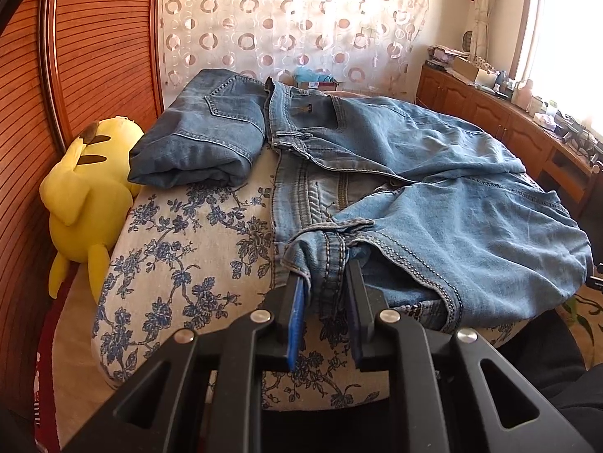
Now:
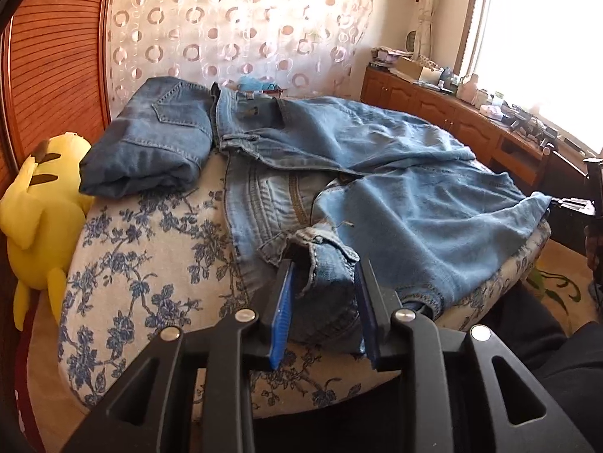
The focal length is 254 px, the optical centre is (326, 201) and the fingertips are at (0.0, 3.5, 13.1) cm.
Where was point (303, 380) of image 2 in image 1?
[326, 382]
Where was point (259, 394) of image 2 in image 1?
[282, 390]
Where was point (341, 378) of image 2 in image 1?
[361, 385]
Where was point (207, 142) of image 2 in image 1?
[259, 138]
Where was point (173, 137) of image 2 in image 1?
[225, 131]
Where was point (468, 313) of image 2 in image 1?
[495, 336]
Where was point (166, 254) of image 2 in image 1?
[210, 247]
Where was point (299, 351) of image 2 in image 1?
[327, 354]
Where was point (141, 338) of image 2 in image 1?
[177, 325]
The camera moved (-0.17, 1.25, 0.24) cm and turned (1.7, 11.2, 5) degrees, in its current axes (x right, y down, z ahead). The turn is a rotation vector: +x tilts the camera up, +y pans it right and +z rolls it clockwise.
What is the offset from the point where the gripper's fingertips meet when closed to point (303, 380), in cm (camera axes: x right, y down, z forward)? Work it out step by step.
Match in image 1: (326, 382)
Lens distortion: too large to triangulate
Depth ≈ 12.9 cm
Right of the camera ≈ -1.4 cm
Down from the camera ≈ 11.1 cm
Offset = (right, down, depth) - fingertips = (-1.4, 11.1, 12.9) - (0.0, 3.5, 13.1) = (-1.4, 7.6, -0.2) cm
Would closing now pinch that exact spot? no
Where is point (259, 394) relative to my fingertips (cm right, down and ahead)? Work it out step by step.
Match in image 1: (282, 390)
Lens distortion: large, but it has little effect on this depth
With the camera's turn undone = (282, 390) rotated by (-1.7, -11.2, -5) degrees = (245, 417)
Shift in y = 417 - 394 = 23 px
Pixels from centre = 417 - 201 = 216 px
Depth = (focal length * move down - pixels from centre * move ahead) / shift = (254 * 1.25 - 216 * 0.24) / 23 = (317.5 - 51.84) / 23 = 265.66 / 23 = 11.6 cm
Right of the camera ≈ -4.0 cm
Down from the camera ≈ 11.5 cm
Offset = (right, down, depth) - fingertips = (-4.0, 11.5, 11.6) - (0.0, 3.5, 13.1) = (-4.0, 8.0, -1.5) cm
Would closing now pinch that exact spot? no
